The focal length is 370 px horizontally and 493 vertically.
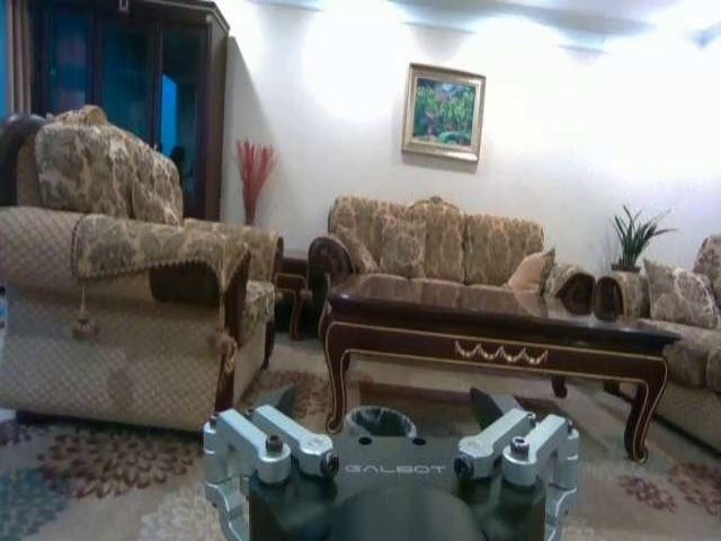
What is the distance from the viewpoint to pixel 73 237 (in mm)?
1329

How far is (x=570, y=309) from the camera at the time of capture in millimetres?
2146

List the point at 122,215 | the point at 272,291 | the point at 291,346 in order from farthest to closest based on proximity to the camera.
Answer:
the point at 291,346 > the point at 272,291 > the point at 122,215

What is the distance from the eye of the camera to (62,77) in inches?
123.88

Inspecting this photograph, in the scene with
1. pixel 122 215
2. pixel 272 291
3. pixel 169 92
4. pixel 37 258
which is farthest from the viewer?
pixel 169 92

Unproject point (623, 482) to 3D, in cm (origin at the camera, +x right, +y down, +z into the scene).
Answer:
(114.1, 70.9, 160.5)

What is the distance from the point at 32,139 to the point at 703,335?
3361mm

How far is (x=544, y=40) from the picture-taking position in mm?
3650

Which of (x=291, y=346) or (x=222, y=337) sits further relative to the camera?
(x=291, y=346)

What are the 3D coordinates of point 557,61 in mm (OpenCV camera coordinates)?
(1920, -1580, 3667)

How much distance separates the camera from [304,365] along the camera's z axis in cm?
246.2

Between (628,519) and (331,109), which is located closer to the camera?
(628,519)

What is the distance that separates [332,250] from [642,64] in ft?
11.441

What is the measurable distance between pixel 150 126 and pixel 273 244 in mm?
1850

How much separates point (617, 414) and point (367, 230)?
2.141m

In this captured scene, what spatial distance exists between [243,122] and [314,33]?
959mm

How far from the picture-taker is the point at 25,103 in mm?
3027

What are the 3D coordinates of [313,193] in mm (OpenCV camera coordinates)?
(-530, -583, 3659)

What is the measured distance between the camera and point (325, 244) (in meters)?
2.780

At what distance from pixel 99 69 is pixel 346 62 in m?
2.184

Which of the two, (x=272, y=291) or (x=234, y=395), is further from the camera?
(x=272, y=291)

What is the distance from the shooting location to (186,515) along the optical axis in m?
1.165

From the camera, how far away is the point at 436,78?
363.6cm
